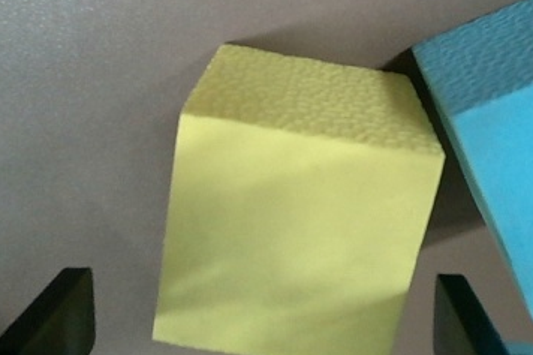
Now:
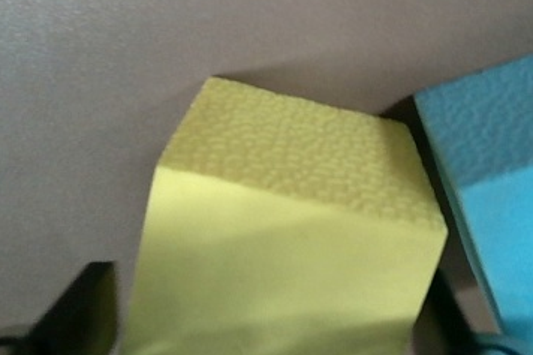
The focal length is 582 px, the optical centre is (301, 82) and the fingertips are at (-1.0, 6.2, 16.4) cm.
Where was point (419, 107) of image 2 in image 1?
[417, 56]
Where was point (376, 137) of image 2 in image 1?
[379, 86]
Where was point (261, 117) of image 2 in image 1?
[271, 74]
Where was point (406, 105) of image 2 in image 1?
[405, 57]
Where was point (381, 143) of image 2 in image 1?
[383, 90]
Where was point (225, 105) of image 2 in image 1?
[238, 66]
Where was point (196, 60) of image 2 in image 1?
[209, 29]
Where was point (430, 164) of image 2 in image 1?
[429, 105]
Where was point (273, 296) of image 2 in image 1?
[292, 226]
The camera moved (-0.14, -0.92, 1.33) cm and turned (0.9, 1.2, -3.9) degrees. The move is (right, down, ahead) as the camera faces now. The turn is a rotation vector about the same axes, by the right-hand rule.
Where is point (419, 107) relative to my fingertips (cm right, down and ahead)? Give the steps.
Match in image 1: (417, 56)
Lens distortion: small
With the camera's turn undone = (417, 56) rotated by (-0.9, -1.2, 3.9) degrees = (406, 73)
Parallax in y = 73 - 107 = -34 px
Pixels from centre = 73 - 82 = -9 px
Depth = (focal length * move down - pixels from centre * move ahead) / parallax = (582 * (-0.92) - (-9) * 1.33) / (-34) = (-535.44 - (-11.97)) / (-34) = -523.47 / (-34) = 15.4 cm
Right of the camera = (x - centre x) * depth / focal length = (419 - 301) * 15.4 / 582 = 3.1 cm
Down from the camera = (y - centre y) * depth / focal length = (107 - 82) * 15.4 / 582 = 0.7 cm
Offset = (right, down, depth) - fingertips = (3.1, 0.7, 15.4) - (-1.0, 6.2, 16.4) = (4.1, -5.5, -1.0) cm
Between the fingers? no
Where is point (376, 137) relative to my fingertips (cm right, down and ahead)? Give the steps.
Match in image 1: (379, 86)
Lens distortion: small
With the camera's turn undone = (379, 86) rotated by (-0.9, -1.2, 3.9) degrees = (366, 100)
Parallax in y = 100 - 137 = -37 px
Pixels from centre = 100 - 82 = 18 px
Depth = (focal length * move down - pixels from centre * move ahead) / parallax = (582 * (-0.92) - 18 * 1.33) / (-37) = (-535.44 - 23.94) / (-37) = -559.38 / (-37) = 15.1 cm
Right of the camera = (x - centre x) * depth / focal length = (376 - 301) * 15.1 / 582 = 1.9 cm
Down from the camera = (y - centre y) * depth / focal length = (137 - 82) * 15.1 / 582 = 1.4 cm
Offset = (right, down, depth) - fingertips = (1.9, 1.4, 15.1) - (-1.0, 6.2, 16.4) = (2.9, -4.8, -1.3) cm
Between the fingers? no
